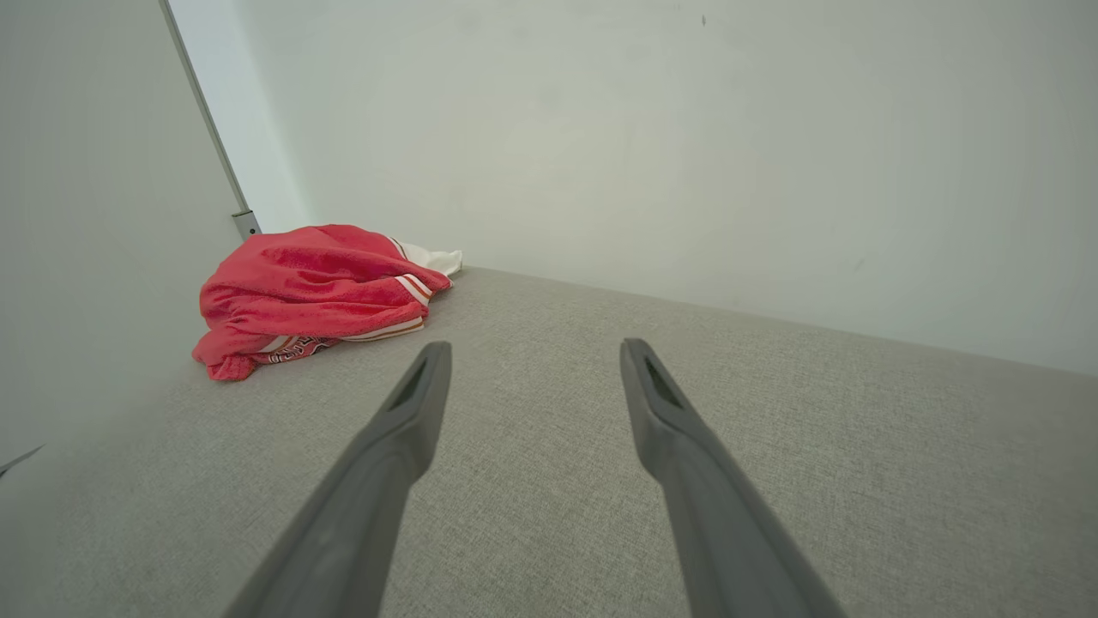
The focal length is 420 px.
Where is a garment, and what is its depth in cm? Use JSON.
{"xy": [309, 295], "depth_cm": 36.2}
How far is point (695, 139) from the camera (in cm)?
49.1
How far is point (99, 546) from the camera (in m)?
0.23
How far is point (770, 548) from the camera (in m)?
0.06
